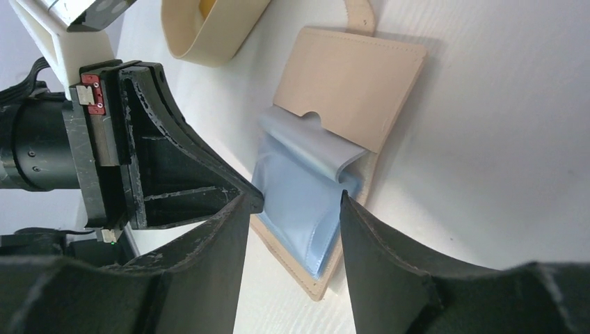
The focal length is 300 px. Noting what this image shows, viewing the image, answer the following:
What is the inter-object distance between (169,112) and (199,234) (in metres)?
0.120

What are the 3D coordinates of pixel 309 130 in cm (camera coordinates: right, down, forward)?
(0.8, -2.3, 19.3)

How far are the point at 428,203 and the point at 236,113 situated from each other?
18.3 centimetres

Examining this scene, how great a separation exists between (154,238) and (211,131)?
195mm

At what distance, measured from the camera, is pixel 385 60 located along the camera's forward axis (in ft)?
0.529

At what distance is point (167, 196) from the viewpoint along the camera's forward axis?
196 millimetres

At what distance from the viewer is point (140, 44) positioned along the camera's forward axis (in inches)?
18.05

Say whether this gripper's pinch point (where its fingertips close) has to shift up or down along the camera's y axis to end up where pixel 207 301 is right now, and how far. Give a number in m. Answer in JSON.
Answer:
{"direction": "down", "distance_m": 0.019}

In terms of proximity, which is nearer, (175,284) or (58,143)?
(175,284)

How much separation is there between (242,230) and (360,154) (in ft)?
0.254

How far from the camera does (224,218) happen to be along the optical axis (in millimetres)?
108

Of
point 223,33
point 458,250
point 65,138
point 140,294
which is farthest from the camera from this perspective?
point 223,33

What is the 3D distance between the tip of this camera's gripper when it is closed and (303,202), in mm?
42

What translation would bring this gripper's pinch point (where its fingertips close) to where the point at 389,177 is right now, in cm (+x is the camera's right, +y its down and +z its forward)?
(5.3, -1.1, 1.7)

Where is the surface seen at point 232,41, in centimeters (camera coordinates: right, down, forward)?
(-5.6, -10.7, 25.4)

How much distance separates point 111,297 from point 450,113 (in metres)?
0.151

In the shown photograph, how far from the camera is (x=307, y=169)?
190 mm

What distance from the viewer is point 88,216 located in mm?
169

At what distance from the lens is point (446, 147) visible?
146 mm

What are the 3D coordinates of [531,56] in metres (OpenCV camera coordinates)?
(0.097, -0.046, 0.124)

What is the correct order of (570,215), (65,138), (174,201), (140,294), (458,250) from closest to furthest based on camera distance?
(140,294) → (570,215) → (458,250) → (65,138) → (174,201)

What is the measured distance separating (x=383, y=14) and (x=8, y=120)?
0.715ft

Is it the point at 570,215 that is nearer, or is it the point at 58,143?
the point at 570,215

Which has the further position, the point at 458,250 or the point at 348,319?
the point at 348,319

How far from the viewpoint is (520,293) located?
0.117 ft

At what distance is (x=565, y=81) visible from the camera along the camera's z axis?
0.380ft

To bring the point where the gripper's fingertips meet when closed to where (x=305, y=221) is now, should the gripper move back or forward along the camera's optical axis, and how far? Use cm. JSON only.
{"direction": "forward", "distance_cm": 3.5}
